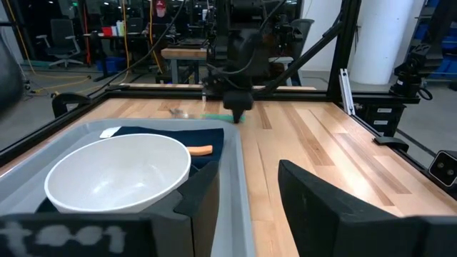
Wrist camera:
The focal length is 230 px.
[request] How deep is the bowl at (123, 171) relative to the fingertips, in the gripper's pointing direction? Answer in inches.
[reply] ~7 in.
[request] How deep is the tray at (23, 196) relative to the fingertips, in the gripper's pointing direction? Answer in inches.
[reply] ~7 in.
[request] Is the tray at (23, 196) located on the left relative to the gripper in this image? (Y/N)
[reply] Y.
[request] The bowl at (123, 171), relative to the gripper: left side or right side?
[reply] Left.
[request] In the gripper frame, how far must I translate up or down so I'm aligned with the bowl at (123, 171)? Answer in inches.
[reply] Down 4 in.
